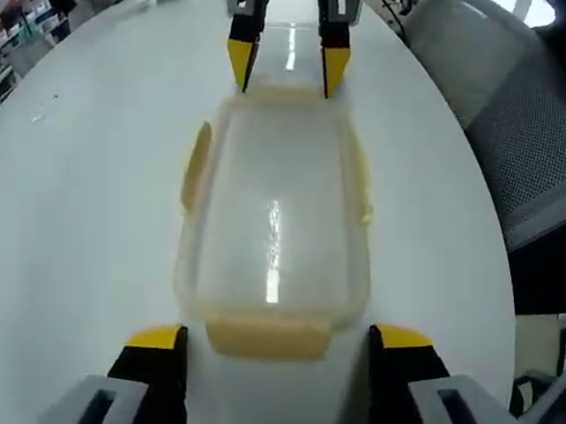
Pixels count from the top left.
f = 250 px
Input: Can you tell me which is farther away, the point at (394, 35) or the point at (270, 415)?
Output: the point at (394, 35)
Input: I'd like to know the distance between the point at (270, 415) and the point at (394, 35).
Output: about 0.516 m
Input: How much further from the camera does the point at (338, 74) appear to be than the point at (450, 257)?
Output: about 0.038 m
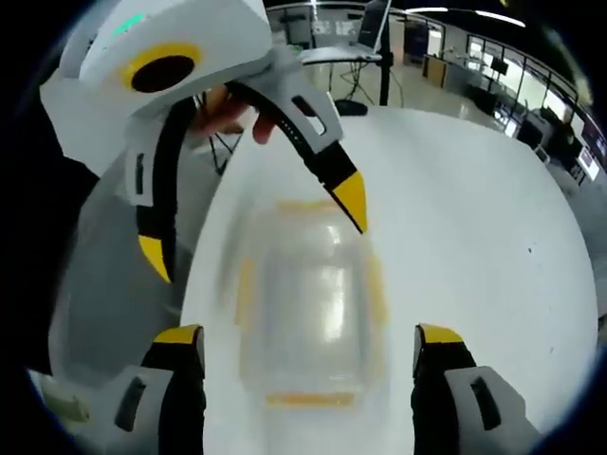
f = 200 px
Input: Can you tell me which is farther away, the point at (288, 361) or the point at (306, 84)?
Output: the point at (288, 361)
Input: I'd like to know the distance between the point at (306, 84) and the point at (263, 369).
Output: about 0.248 m
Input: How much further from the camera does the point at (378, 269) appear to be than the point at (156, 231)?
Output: about 0.118 m
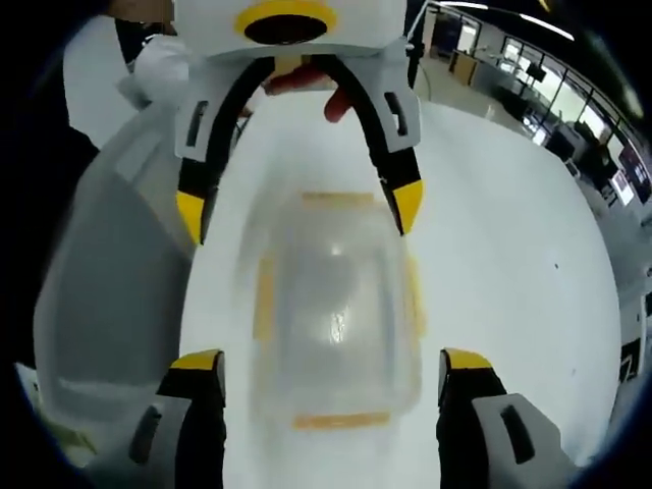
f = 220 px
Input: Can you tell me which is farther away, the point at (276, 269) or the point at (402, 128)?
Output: the point at (276, 269)
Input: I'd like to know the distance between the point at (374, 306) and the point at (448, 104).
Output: about 3.000 m
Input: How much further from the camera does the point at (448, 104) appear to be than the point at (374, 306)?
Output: about 1.761 m
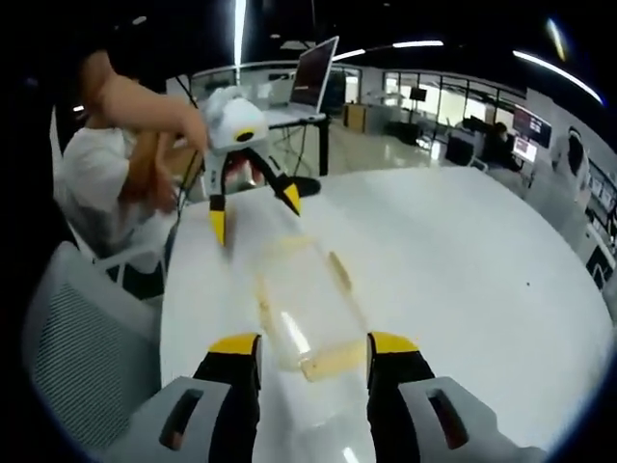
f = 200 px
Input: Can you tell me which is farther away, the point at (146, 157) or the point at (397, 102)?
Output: the point at (397, 102)
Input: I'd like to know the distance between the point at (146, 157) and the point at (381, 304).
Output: about 0.640 m
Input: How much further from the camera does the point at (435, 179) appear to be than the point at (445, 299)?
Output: about 0.318 m
